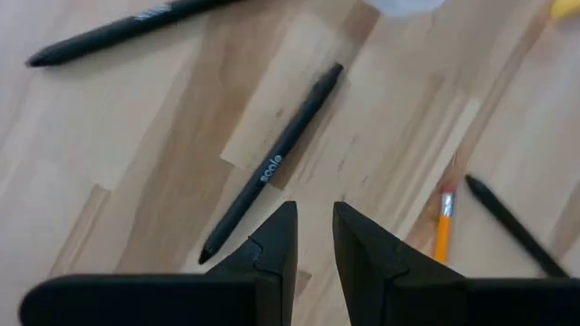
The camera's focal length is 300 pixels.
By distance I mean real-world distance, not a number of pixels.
Input: Please determine how far apart the spot at pixel (230, 84) and the spot at pixel (274, 132) are. A rough figure will do. Write numbers in words.
Output: thirty-eight millimetres
Input: Of the spot at pixel (520, 189) and the spot at pixel (46, 121), which is a longer way from the camera?
Output: the spot at pixel (520, 189)
Input: Now find how far the spot at pixel (46, 121) is from the spot at pixel (108, 192). A rough figure will do. Write numbers in words.
Output: fifty-two millimetres
Input: Is distance camera to the spot at pixel (230, 84) smaller than 90 millimetres?
Output: no
Input: Estimate the distance that separates the spot at pixel (25, 167) and the spot at pixel (520, 189). A rough figure will do. Write numbers in words.
Output: three hundred fifteen millimetres
